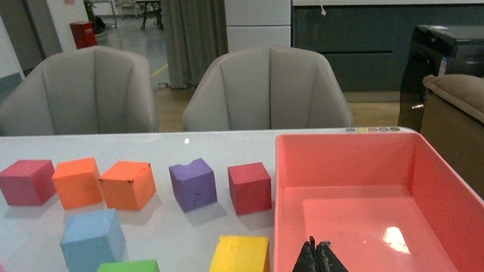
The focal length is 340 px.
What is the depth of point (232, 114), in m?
1.067
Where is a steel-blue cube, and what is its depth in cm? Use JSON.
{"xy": [92, 241], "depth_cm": 42.3}
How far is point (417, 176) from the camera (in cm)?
58.3
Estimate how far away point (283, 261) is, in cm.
43.8
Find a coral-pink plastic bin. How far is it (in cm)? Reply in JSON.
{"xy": [480, 245], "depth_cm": 39.9}
